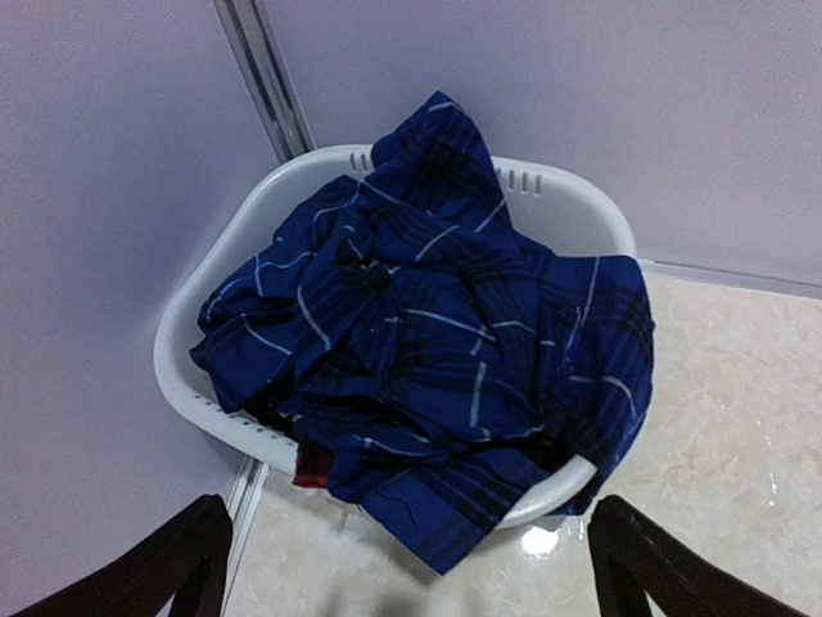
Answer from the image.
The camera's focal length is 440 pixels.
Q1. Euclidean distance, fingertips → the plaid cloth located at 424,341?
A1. approximately 6.7 in

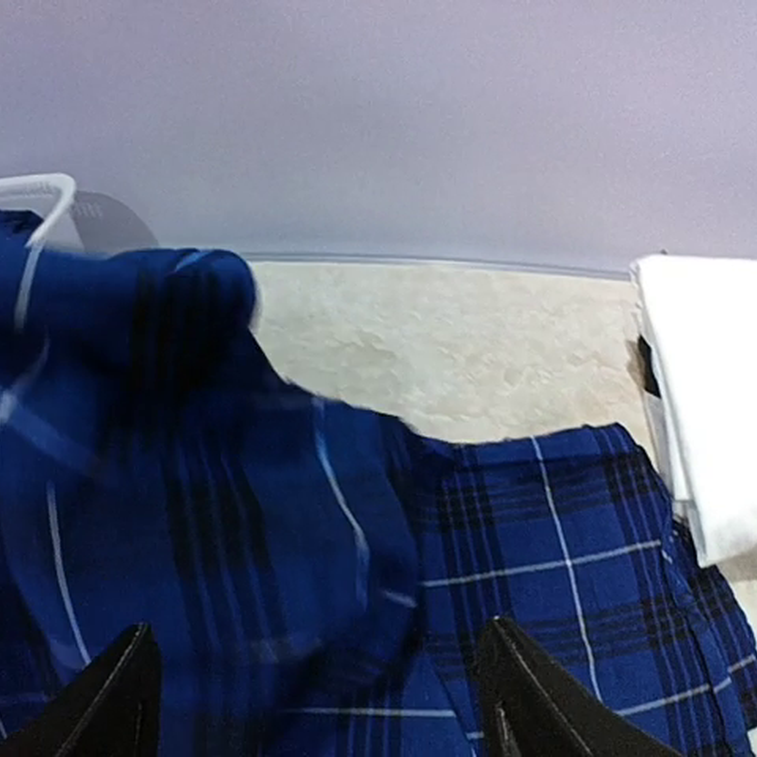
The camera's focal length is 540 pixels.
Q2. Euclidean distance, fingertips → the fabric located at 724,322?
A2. approximately 14.8 in

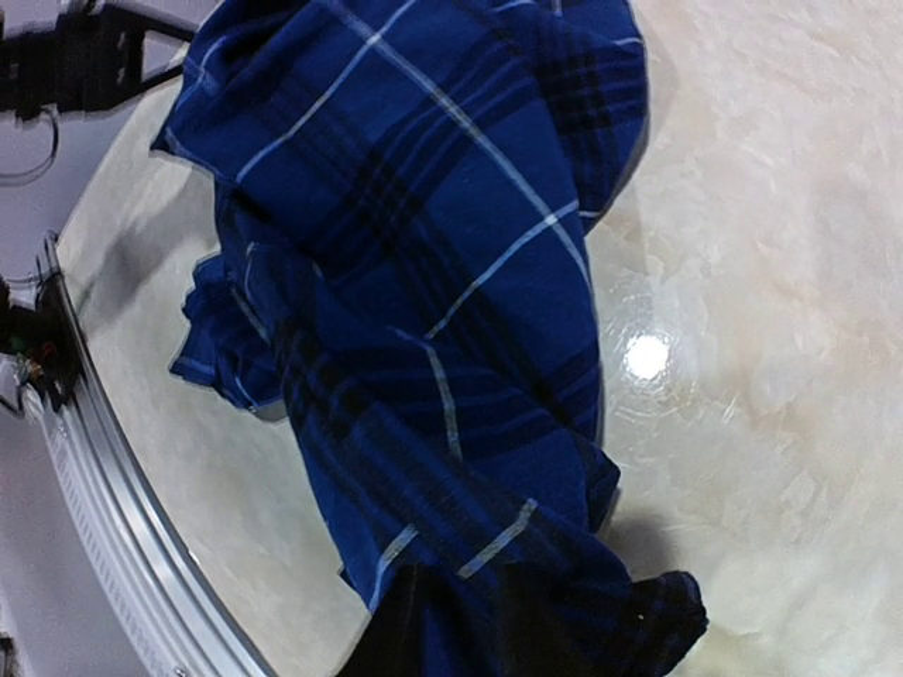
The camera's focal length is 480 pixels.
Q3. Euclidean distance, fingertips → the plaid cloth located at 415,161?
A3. approximately 6.4 in

